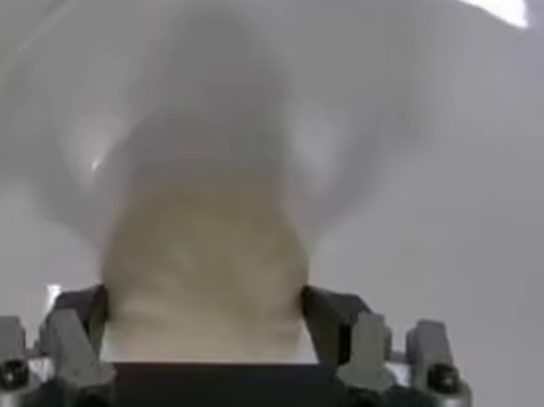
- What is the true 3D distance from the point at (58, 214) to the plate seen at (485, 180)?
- 180 mm
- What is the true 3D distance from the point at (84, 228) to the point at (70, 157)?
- 29 mm
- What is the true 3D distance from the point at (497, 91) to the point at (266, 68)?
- 98 mm
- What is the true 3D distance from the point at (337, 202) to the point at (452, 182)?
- 51 mm
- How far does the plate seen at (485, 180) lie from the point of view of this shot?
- 291 mm
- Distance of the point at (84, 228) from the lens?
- 256 mm
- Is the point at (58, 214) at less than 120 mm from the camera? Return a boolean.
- false
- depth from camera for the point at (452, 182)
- 289 mm
